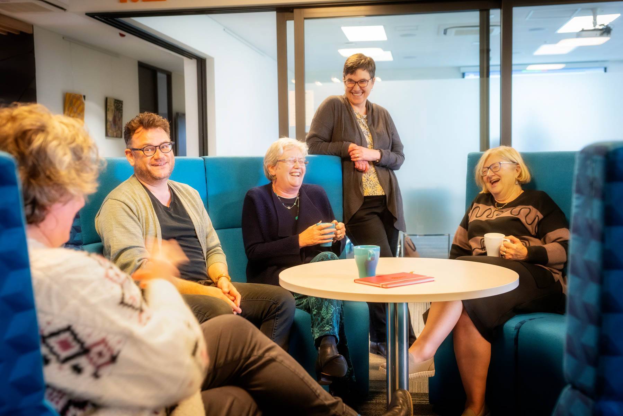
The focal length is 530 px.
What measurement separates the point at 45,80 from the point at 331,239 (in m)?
4.48

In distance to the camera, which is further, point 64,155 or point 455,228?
point 455,228

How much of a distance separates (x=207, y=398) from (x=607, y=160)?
2.82 feet

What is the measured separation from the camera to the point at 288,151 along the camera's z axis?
8.22ft

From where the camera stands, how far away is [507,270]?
1.72 meters

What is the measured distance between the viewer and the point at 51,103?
5578 millimetres

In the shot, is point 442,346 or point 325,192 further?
point 325,192

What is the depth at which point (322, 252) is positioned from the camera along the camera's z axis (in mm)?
2232

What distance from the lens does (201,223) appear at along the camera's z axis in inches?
87.9

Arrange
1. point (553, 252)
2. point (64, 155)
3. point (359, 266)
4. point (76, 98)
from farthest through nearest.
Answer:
point (76, 98) → point (553, 252) → point (359, 266) → point (64, 155)

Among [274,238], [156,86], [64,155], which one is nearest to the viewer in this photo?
[64,155]

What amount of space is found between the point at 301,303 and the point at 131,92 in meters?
5.82

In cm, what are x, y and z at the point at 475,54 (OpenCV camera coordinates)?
(125, -117, 406)

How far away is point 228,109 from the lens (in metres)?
6.47

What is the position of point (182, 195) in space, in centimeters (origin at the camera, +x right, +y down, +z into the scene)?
(-55, -5, 224)

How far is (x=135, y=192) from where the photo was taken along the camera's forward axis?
204cm

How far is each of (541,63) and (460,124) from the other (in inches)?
31.1

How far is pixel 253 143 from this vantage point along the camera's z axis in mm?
7035

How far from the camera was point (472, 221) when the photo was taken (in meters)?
2.34

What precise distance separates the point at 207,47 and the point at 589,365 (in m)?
5.78

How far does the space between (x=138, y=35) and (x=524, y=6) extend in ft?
11.4

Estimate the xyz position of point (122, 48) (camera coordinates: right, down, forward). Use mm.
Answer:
(-2306, -1941, 6469)

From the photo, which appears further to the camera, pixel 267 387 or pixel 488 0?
pixel 488 0
